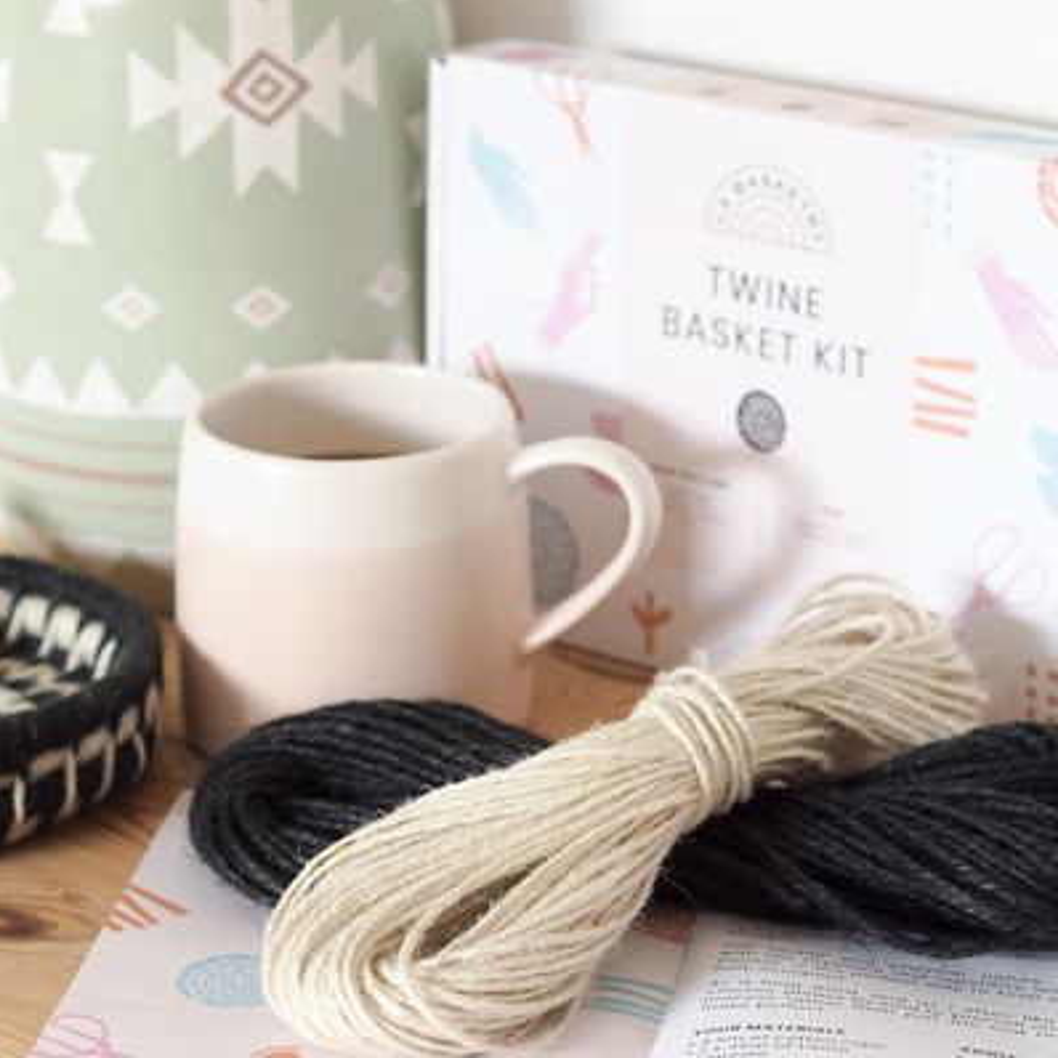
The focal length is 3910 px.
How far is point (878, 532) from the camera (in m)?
1.07
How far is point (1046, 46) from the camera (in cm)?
106.7
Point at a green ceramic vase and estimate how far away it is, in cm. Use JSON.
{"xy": [182, 166], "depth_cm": 111.9}
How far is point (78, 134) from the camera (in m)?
1.12
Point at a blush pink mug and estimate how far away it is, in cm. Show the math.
Location: (373, 546)
Opposite edges: (176, 578), (655, 493)
Apparent span = √((655 − 176)² + (578 − 493)²) = 486 px
True span ≈ 13.0 cm
Depth = focal length × true span ÷ apparent span = 3910 × 13.0 ÷ 486 = 104.6 cm
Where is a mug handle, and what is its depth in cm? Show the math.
Location: (631, 543)
Opposite edges: (559, 636), (607, 442)
Apparent span = √((607 − 559)² + (636 − 442)²) = 200 px
True span ≈ 5.4 cm
Depth = focal length × true span ÷ apparent span = 3910 × 5.4 ÷ 200 = 105.6 cm
